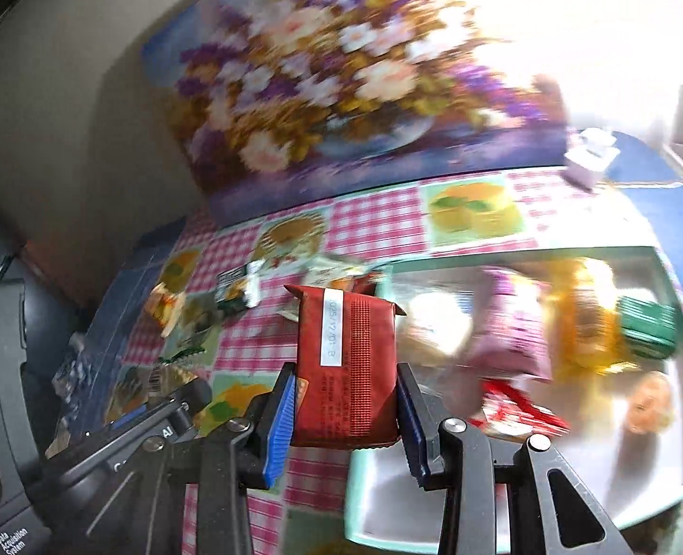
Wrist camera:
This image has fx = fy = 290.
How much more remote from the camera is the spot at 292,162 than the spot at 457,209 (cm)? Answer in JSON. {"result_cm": 8.0}
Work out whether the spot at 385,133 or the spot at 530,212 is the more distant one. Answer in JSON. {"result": "spot at 385,133"}
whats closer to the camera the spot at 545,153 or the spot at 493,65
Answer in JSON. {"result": "spot at 493,65"}
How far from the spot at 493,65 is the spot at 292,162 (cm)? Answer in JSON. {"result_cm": 31.8}
